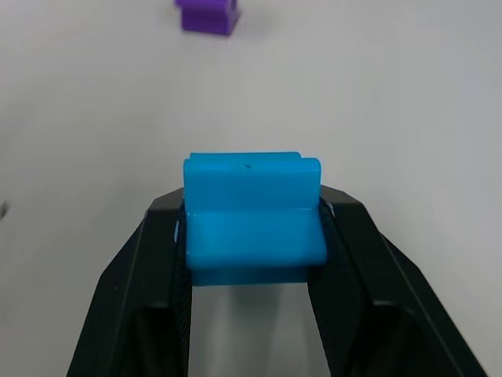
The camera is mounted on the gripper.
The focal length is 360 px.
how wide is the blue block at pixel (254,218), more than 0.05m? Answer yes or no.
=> no
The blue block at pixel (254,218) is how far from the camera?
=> The blue block at pixel (254,218) sits about 77mm away.
